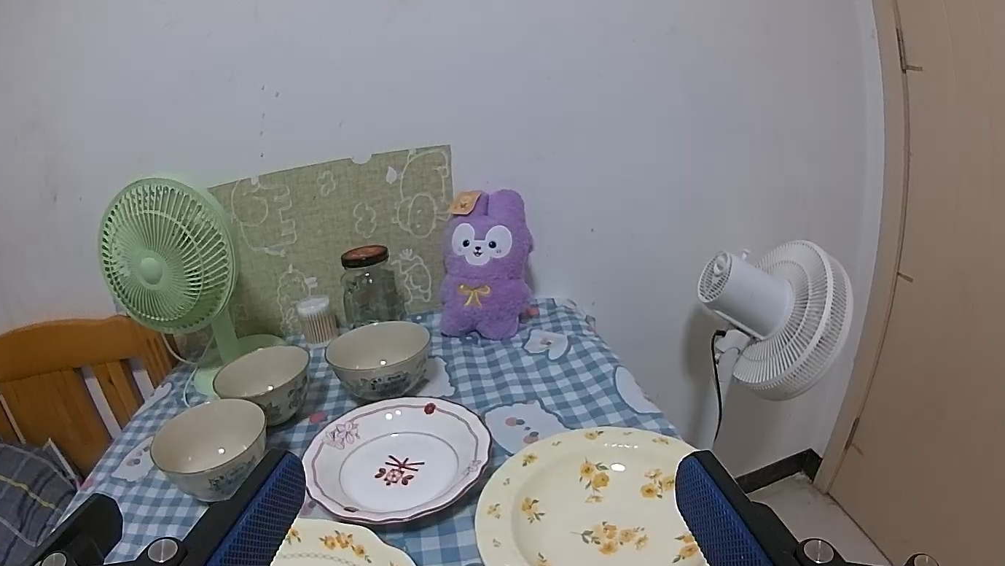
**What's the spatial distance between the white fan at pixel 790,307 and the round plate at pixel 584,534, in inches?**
~22.2 inches.

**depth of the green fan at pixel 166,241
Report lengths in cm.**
~43.1 centimetres.

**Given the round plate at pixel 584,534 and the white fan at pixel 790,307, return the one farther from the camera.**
The white fan.

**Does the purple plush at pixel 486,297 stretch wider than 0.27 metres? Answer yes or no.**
No.

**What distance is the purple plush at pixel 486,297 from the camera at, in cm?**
~63.8 centimetres.

